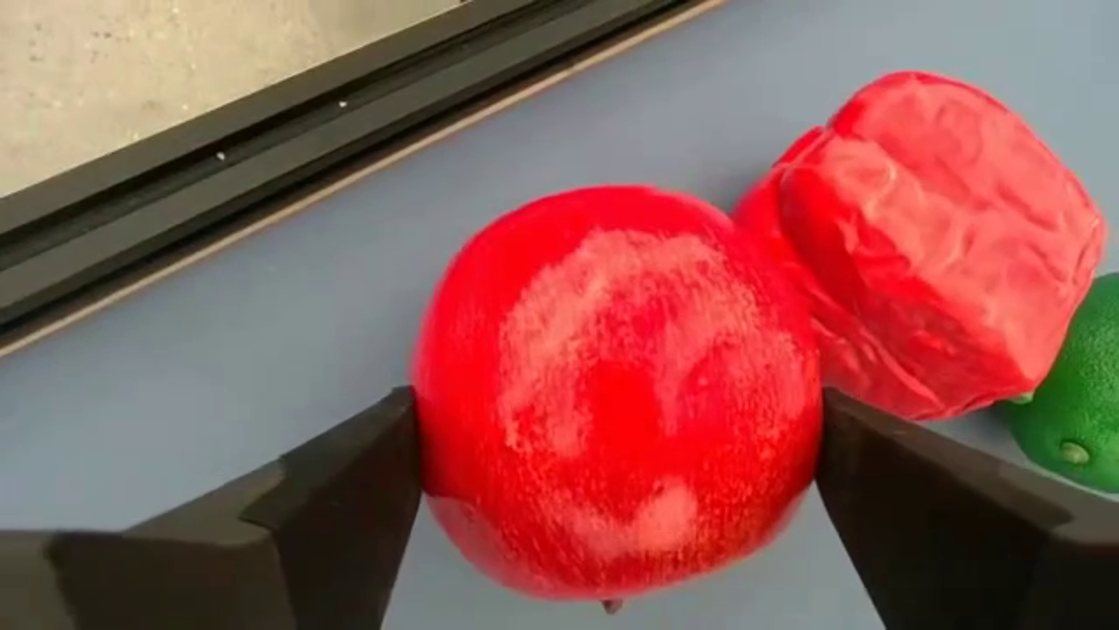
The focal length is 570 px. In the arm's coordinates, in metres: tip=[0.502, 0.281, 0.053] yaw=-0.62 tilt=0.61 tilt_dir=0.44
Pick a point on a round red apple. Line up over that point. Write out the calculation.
Round red apple: at (616, 389)
Going straight down, the gripper lands at: (616, 419)
Error right in the picture: about -0.010 m
Error up in the picture: about 0.005 m
Picture right, in the arm's axes = (cos(yaw), sin(yaw)) = (cos(-0.62), sin(-0.62)) = (0.814, -0.581)
Picture up, in the arm's axes = (-sin(yaw), cos(yaw)) = (0.581, 0.814)
Move = error right * picture right + error up * picture up = -0.010 * (0.814, -0.581) + 0.005 * (0.581, 0.814) = (-0.005, 0.010) m
Goal = tip + move = (0.502, 0.281) + (-0.005, 0.010) = (0.497, 0.291) m
Distance to move = sqrt((-0.005)^2 + 0.010^2) = 0.011 m
Lined up before moving (within 0.02 m)? 0.011 < 0.02, so yes
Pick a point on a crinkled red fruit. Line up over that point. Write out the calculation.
Crinkled red fruit: at (945, 237)
Going straight down, the gripper lands at: (616, 419)
Error right in the picture: about 0.069 m
Error up in the picture: about 0.038 m
Picture right, in the arm's axes = (cos(yaw), sin(yaw)) = (cos(-0.62), sin(-0.62)) = (0.814, -0.581)
Picture up, in the arm's axes = (-sin(yaw), cos(yaw)) = (0.581, 0.814)
Move = error right * picture right + error up * picture up = 0.069 * (0.814, -0.581) + 0.038 * (0.581, 0.814) = (0.078, -0.009) m
Goal = tip + move = (0.502, 0.281) + (0.078, -0.009) = (0.580, 0.272) m
Distance to move = sqrt(0.078^2 + (-0.009)^2) = 0.079 m
Lined up before moving (within 0.02 m)? 0.079 >= 0.02, so no
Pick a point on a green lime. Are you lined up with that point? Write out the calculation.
Green lime: at (1076, 412)
Going straight down, the gripper lands at: (616, 419)
Error right in the picture: about 0.146 m
Error up in the picture: about 0.002 m
Picture right, in the arm's axes = (cos(yaw), sin(yaw)) = (cos(-0.62), sin(-0.62)) = (0.814, -0.581)
Picture up, in the arm's axes = (-sin(yaw), cos(yaw)) = (0.581, 0.814)
Move = error right * picture right + error up * picture up = 0.146 * (0.814, -0.581) + 0.002 * (0.581, 0.814) = (0.120, -0.083) m
Goal = tip + move = (0.502, 0.281) + (0.120, -0.083) = (0.622, 0.198) m
Distance to move = sqrt(0.120^2 + (-0.083)^2) = 0.146 m
Lined up (within 0.02 m)? 0.146 >= 0.02, so no
